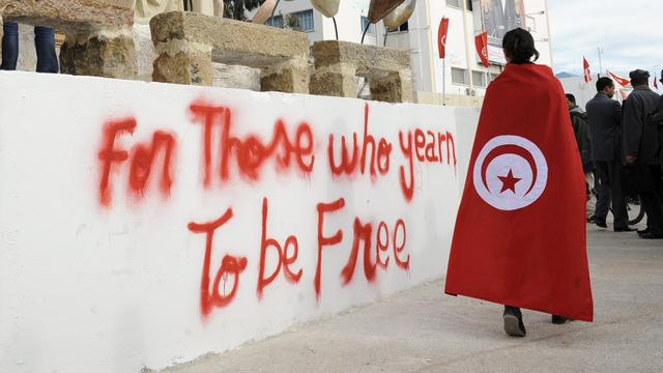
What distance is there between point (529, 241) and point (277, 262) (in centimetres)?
137

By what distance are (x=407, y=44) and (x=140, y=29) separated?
2579 cm

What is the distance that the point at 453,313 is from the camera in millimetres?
4605

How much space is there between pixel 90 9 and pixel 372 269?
244cm

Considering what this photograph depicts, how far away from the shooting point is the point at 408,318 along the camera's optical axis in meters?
4.49

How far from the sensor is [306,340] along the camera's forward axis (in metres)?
3.96

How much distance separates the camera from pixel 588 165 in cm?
967

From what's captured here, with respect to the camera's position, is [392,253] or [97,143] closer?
[97,143]

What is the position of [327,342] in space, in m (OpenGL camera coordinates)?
(-0.02, -0.82, -3.90)

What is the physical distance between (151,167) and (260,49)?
1679mm

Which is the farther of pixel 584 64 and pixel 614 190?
pixel 584 64

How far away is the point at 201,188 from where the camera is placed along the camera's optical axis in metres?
3.58

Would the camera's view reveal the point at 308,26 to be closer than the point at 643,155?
No

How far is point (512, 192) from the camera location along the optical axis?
13.2 ft

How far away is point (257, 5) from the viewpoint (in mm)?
28922

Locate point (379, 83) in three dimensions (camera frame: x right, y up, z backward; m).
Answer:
(0.41, 0.87, -6.27)

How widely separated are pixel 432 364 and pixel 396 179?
2125mm

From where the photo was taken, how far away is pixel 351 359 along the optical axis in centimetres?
355

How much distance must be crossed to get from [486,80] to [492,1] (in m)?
5.01

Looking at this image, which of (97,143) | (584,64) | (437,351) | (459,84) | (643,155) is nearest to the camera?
(97,143)

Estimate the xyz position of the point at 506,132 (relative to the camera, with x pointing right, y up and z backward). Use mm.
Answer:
(957, 298, -4066)

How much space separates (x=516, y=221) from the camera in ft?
13.0

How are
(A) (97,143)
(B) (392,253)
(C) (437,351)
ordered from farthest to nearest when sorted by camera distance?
(B) (392,253) → (C) (437,351) → (A) (97,143)
